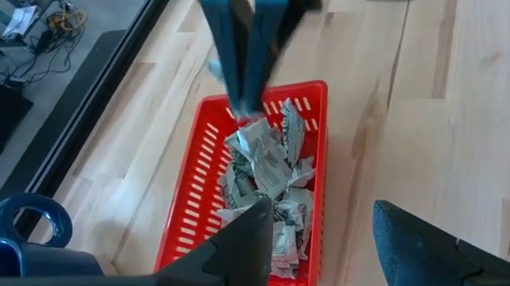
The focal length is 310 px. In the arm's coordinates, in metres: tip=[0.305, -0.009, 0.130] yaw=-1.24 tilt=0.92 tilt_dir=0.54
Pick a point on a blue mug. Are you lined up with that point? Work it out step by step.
Blue mug: at (21, 257)
Going straight down, the gripper lands at: (358, 278)
Offset right in the picture ≈ -0.221 m
Offset up in the picture ≈ 0.010 m
Picture right, in the arm's axes = (cos(yaw), sin(yaw)) = (cos(-1.24), sin(-1.24)) = (0.325, -0.946)
Picture up, in the arm's axes = (-sin(yaw), cos(yaw)) = (0.946, 0.325)
Move = offset right × picture right + offset up × picture up = -0.221 × (0.325, -0.946) + 0.010 × (0.946, 0.325) = (-0.062, 0.212) m
Goal = tip + move = (0.305, -0.009) + (-0.062, 0.212) = (0.243, 0.203) m
Length of the move = √((-0.062)² + 0.212²) = 0.221 m
Lined up (within 0.02 m)? 0.221 ≥ 0.02, so no
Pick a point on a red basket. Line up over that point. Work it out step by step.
Red basket: at (194, 221)
Going straight down, the gripper lands at: (358, 278)
Offset right in the picture ≈ -0.118 m
Offset up in the picture ≈ 0.042 m
Picture right, in the arm's axes = (cos(yaw), sin(yaw)) = (cos(-1.24), sin(-1.24)) = (0.325, -0.946)
Picture up, in the arm's axes = (-sin(yaw), cos(yaw)) = (0.946, 0.325)
Move = offset right × picture right + offset up × picture up = -0.118 × (0.325, -0.946) + 0.042 × (0.946, 0.325) = (0.001, 0.125) m
Goal = tip + move = (0.305, -0.009) + (0.001, 0.125) = (0.306, 0.116) m
Length of the move = √(0.001² + 0.125²) = 0.125 m
Lined up before the move (within 0.02 m)? 0.125 ≥ 0.02, so no
